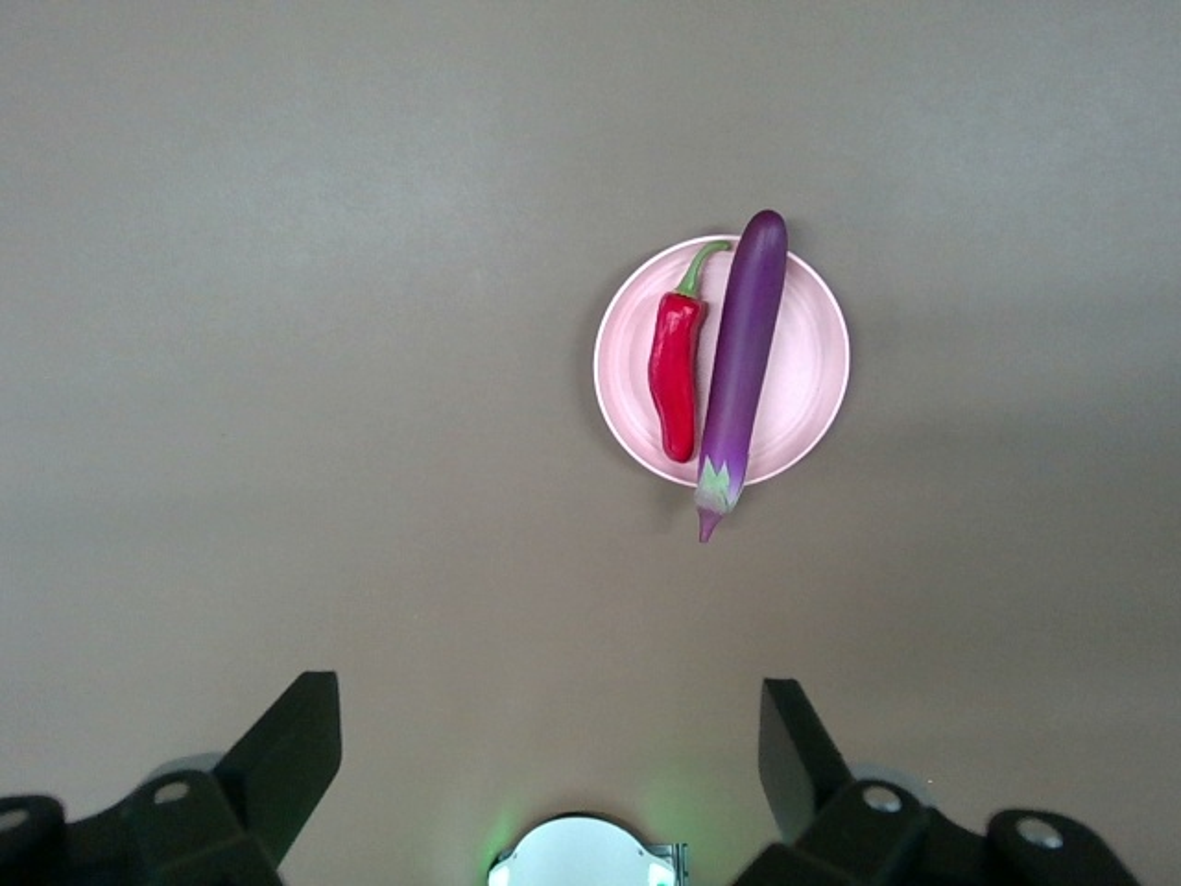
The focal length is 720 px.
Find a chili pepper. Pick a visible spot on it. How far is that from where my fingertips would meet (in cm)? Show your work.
Where the fingertips would meet: at (551, 721), depth ≈ 16.4 cm
Chili pepper: at (683, 312), depth ≈ 53.3 cm
Ahead = object depth - fingertip depth = 53.3 - 16.4 = 36.9 cm
Right of the fingertips ≈ 7.5 cm
Down from the fingertips ≈ -16.5 cm
Straight-line distance = sqrt(ahead^2 + right^2 + down^2) = sqrt(36.9^2 + 7.5^2 + (-16.5)^2) = 41.1 cm
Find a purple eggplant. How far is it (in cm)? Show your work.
Location: (761, 257)
Opposite edges: (703, 542), (770, 210)
Span in pixels = sqrt((770 - 703)^2 + (542 - 210)^2) = 339 px
Actual span ≈ 25.9 cm
Depth = focal length * actual span / span in pixels = 720 * 25.9 / 339 = 55.0 cm
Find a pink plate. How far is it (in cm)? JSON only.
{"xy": [805, 383], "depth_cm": 57.2}
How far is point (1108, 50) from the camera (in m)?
0.508
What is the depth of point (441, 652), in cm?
66.6
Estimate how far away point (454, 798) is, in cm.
70.9
